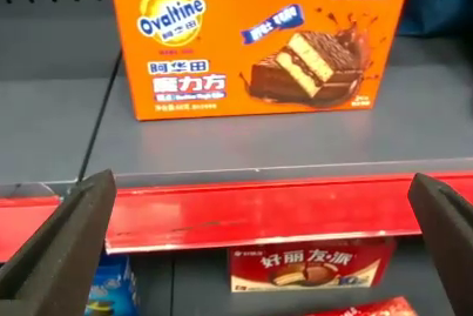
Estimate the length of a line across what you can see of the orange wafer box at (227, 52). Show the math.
Actual size ≈ 17.2 cm
Edges: (122, 52), (389, 52)
Apparent size = 389 − 122 = 267 px
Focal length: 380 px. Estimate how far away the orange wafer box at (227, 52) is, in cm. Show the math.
Depth = focal length × actual size / apparent size = 380 × 17.2 / 267 = 24.5 cm
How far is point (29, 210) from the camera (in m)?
0.222
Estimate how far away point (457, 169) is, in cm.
24.2
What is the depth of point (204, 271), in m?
0.618
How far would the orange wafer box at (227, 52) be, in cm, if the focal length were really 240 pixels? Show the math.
Depth = focal length × actual size / apparent size = 240 × 17.2 / 267 = 15.5 cm
